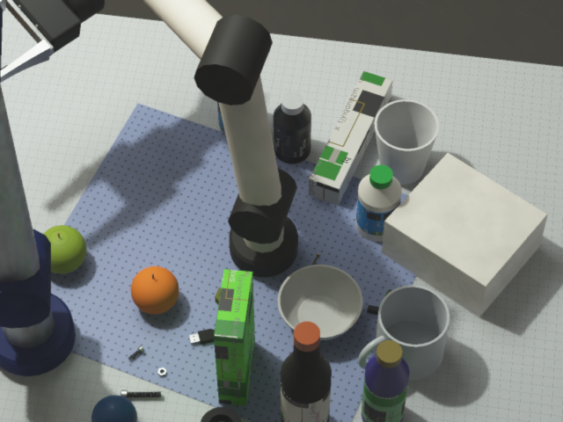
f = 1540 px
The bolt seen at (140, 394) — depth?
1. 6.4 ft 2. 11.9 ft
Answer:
1
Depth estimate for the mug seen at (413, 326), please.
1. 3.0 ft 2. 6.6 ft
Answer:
2
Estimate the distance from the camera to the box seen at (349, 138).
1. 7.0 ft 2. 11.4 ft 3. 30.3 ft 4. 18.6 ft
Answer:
1
